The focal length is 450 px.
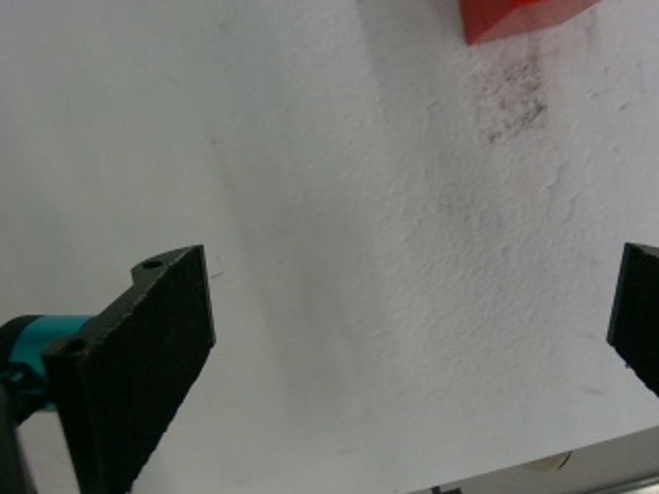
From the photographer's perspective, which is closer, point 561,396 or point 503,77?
point 503,77

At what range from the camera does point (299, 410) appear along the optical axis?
6.38 inches

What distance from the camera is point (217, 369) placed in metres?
0.159

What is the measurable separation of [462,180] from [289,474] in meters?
0.124

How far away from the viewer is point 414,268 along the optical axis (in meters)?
0.151

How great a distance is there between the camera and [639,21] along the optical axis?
0.439ft

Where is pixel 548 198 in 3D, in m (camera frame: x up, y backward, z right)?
(0.016, -0.145, 0.074)

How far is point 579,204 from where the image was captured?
5.73 inches

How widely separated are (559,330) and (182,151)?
5.59 inches

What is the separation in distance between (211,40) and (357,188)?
63 mm

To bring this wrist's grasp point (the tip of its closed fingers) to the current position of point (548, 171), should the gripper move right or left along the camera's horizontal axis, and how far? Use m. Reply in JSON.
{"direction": "right", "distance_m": 0.056}

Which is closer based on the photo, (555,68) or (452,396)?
(555,68)

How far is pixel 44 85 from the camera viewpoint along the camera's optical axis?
0.141 metres

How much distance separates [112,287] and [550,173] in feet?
0.495

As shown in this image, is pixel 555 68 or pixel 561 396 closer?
pixel 555 68

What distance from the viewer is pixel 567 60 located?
0.448 feet

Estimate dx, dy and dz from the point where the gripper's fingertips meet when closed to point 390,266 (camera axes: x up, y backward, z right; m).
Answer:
(0.000, -0.039, 0.004)

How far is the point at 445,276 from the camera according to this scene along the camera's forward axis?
15.1 centimetres

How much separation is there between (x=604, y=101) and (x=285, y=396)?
0.147 metres

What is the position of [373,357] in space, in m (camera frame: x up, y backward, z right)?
(-0.039, -0.157, 0.016)

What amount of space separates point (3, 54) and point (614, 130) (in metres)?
0.191

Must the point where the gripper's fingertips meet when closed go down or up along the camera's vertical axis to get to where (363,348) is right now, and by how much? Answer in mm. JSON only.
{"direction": "down", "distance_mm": 29}

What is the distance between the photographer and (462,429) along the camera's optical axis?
163 millimetres

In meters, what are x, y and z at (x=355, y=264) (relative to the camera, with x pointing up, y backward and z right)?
(-0.006, -0.150, 0.009)

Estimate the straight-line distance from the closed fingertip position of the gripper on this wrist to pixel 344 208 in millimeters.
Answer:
42
